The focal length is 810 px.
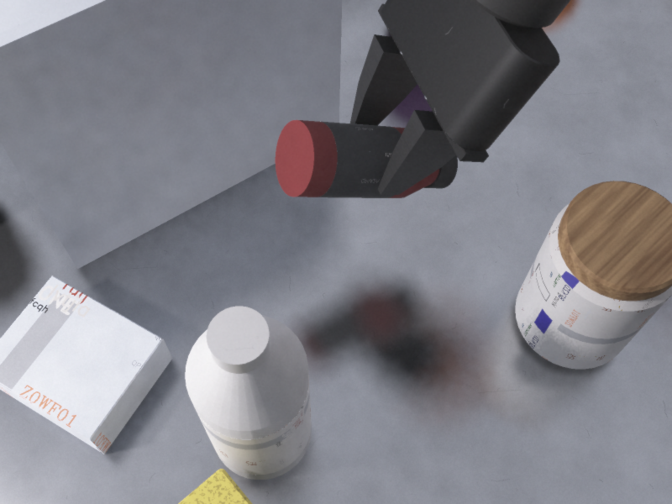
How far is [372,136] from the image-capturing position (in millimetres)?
464

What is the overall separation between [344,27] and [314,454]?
1.210 ft

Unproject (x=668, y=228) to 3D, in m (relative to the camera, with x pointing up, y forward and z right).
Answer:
(0.013, 0.466, 0.191)

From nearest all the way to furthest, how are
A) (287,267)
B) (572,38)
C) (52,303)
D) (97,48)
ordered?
(97,48) → (52,303) → (287,267) → (572,38)

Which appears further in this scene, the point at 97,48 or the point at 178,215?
the point at 178,215

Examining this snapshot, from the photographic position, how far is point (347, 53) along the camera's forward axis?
686 mm

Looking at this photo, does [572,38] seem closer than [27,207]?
No

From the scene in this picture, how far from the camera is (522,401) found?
546 millimetres

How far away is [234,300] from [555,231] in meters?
0.229

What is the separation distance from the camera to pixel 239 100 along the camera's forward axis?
545 millimetres

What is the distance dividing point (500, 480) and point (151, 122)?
319mm

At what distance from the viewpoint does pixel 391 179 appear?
17.85 inches

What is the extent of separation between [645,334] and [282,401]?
29.0 centimetres

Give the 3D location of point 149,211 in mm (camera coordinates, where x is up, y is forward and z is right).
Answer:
(29, 584, -135)

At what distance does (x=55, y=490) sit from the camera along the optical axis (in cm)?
51.6

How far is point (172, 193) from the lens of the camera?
58.4cm

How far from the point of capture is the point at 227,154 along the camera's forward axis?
1.921 feet
